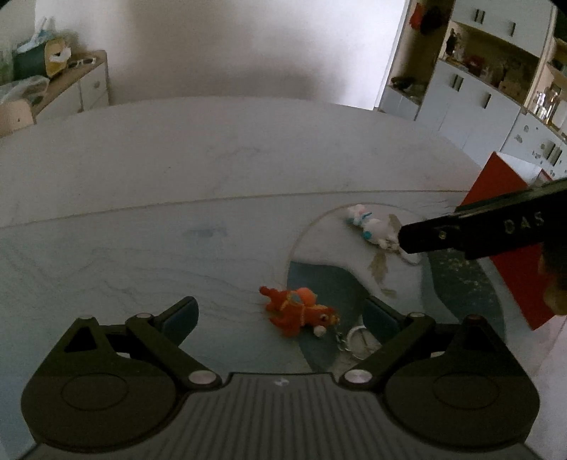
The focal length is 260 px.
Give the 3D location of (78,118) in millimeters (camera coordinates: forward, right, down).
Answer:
(344, -371, -218)

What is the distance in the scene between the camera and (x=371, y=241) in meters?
0.24

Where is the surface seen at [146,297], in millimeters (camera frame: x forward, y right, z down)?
(170, -97, 43)

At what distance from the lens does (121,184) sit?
24.4cm

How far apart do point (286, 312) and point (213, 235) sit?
0.09m

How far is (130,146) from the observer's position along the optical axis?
294 millimetres

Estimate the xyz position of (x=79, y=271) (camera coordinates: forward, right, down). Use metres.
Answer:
(0.169, -0.164, 0.029)

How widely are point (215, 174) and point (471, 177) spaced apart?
47.2 cm

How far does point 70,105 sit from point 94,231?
0.60 m

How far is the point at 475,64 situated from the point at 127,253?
2.87 meters

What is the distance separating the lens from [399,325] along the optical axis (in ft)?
0.31

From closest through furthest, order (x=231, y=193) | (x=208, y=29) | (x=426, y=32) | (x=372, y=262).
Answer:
(x=372, y=262)
(x=231, y=193)
(x=208, y=29)
(x=426, y=32)

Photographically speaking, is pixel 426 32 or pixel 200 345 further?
pixel 426 32

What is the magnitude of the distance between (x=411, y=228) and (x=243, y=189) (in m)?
0.17

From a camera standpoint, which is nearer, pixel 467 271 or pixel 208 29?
pixel 467 271

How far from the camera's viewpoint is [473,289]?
0.736 ft

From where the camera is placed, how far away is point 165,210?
229 mm

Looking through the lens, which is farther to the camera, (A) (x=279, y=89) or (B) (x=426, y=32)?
(B) (x=426, y=32)

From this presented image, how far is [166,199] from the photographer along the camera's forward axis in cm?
23.9

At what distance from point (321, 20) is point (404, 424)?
4.041ft

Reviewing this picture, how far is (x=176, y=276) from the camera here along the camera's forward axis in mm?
187

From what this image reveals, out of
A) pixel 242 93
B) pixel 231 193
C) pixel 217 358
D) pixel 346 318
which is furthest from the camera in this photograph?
pixel 242 93

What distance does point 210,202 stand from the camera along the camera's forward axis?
0.24m
